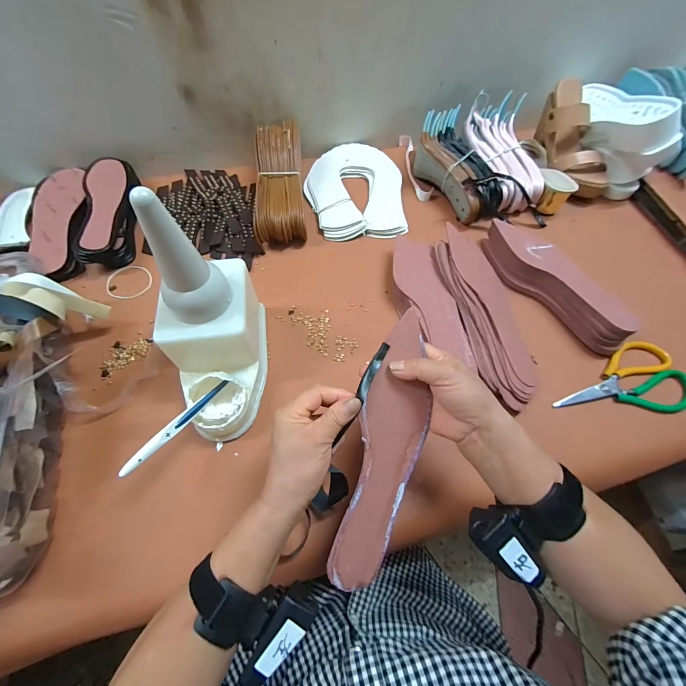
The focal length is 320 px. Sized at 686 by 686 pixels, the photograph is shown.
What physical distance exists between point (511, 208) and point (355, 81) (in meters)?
0.37

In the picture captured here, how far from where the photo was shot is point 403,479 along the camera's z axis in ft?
1.03

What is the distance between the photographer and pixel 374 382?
307 millimetres

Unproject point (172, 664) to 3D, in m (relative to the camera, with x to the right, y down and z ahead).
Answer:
(-0.117, 0.221, 0.220)

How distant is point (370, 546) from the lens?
30.4 centimetres

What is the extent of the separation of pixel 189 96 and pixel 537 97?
688 millimetres

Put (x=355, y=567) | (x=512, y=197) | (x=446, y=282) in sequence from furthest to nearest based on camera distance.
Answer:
(x=512, y=197) > (x=446, y=282) > (x=355, y=567)

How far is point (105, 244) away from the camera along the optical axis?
0.48 meters

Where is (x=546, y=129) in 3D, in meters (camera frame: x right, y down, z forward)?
(0.401, -0.421, 0.627)

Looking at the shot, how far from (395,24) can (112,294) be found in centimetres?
63.9

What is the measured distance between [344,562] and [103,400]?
360mm

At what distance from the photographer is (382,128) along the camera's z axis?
2.154ft

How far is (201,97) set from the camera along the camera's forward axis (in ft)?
1.77

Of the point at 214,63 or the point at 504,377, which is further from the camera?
the point at 214,63

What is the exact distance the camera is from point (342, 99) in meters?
0.60

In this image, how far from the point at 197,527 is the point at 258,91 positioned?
0.68m

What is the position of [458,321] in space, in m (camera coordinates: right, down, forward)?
(0.164, -0.031, 0.450)

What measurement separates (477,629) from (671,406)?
38.5cm

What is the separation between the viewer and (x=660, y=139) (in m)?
0.54

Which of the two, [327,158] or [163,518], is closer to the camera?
[163,518]

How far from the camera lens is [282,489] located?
0.25 meters

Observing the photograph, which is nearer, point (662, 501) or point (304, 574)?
point (304, 574)

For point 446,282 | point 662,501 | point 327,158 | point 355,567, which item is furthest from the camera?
point 662,501
